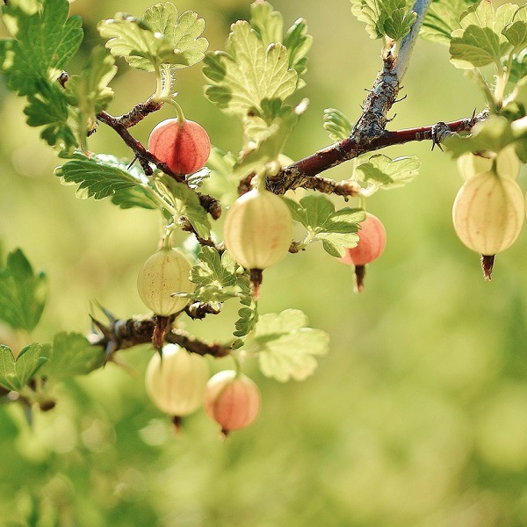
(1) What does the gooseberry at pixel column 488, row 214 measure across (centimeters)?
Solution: 1.5
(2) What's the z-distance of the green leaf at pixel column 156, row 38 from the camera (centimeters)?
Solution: 21.5
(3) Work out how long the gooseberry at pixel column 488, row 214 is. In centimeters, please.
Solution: 2.2
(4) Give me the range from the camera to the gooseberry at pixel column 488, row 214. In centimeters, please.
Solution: 21.8
